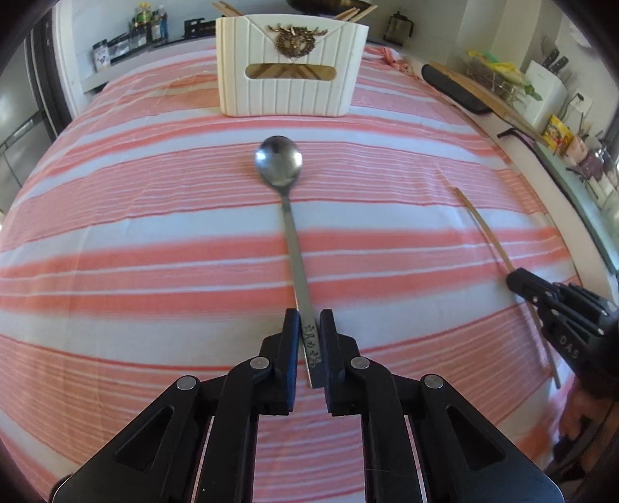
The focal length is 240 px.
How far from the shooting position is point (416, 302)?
5.52 inches

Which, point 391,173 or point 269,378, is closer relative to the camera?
point 269,378

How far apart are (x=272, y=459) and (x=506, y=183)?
40.4cm

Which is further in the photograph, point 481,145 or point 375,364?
point 481,145

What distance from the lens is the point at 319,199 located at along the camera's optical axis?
6.89 inches

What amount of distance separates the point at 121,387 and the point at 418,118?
0.444 metres

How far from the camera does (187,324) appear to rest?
118 millimetres

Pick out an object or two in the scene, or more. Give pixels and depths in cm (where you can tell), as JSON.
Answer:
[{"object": "white box", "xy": [290, 65], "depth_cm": 19.1}, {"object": "counter bottles", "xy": [149, 23]}]

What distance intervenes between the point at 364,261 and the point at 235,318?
0.284 feet

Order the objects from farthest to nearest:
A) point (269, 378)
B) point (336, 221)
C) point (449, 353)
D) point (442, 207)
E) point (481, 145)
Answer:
point (481, 145)
point (442, 207)
point (336, 221)
point (449, 353)
point (269, 378)

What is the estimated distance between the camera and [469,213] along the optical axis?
0.647ft

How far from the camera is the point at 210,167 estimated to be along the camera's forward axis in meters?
0.184

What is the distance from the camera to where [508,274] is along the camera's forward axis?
158mm

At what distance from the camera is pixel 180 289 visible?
5.02 inches

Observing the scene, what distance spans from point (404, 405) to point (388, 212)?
0.146 meters

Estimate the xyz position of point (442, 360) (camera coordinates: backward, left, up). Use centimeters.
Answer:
(-12.0, -8.3, -6.4)

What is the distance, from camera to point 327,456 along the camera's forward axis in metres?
0.088

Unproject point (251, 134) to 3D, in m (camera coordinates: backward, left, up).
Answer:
(-0.216, 0.057, 0.124)
